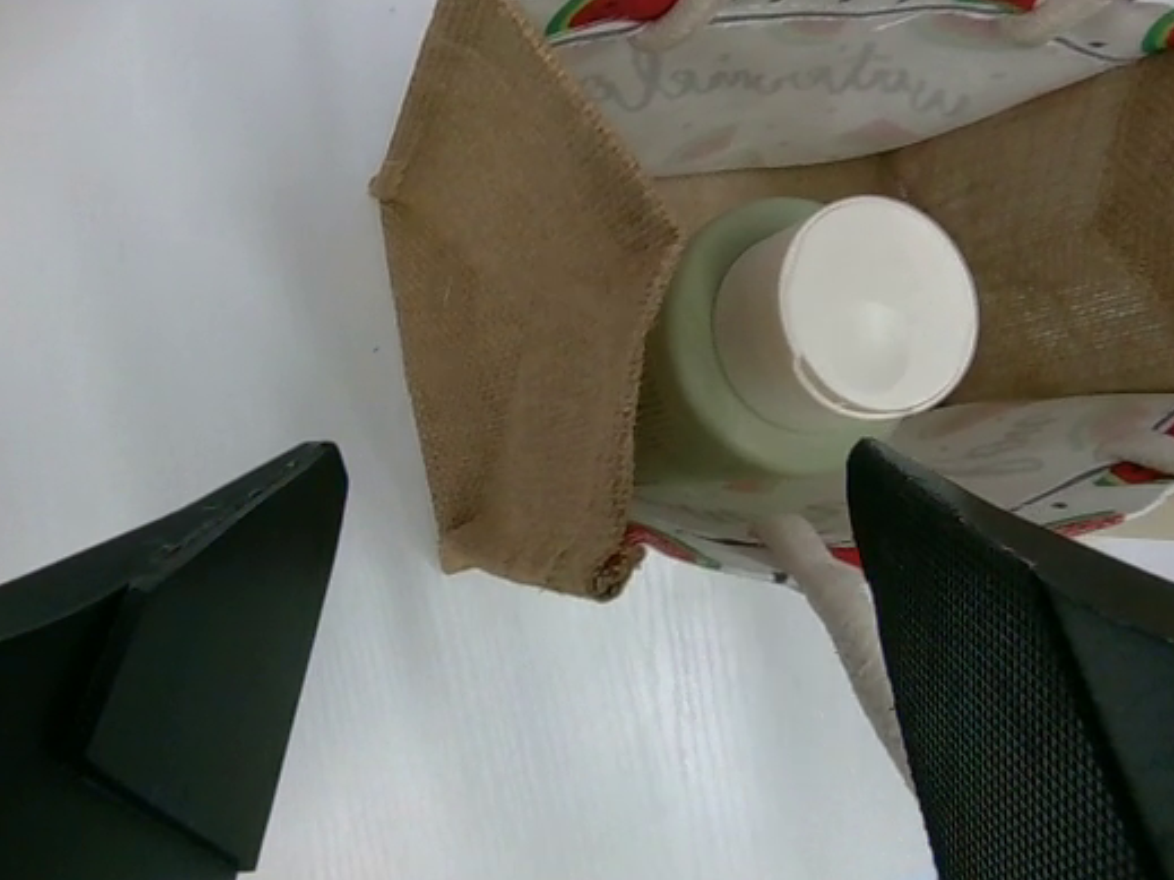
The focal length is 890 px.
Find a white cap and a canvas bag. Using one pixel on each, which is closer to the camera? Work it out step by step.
White cap: pixel (849, 313), depth ≈ 18.1 cm
Canvas bag: pixel (532, 236), depth ≈ 22.7 cm
Depths: 18.1 < 22.7
Closer to the camera: white cap
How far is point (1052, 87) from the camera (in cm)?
26.8
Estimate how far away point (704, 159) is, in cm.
32.7
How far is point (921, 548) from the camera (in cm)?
11.5
